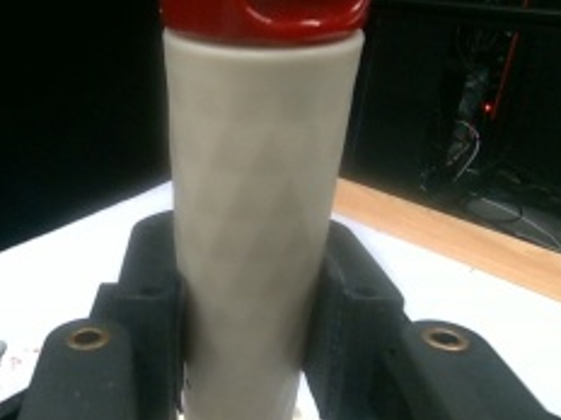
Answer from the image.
**How distant is the brush handle @ (259, 252) from the spot at (501, 206)?**
Somewhere around 197.4 centimetres.

**Which is at less depth: the brush handle @ (259, 252) or the spot at (42, 131)?**
The brush handle @ (259, 252) is nearer the lens.

**Tell me the distance between the spot at (434, 247) and the spot at (233, 401).**
They're about 39.8 centimetres apart.

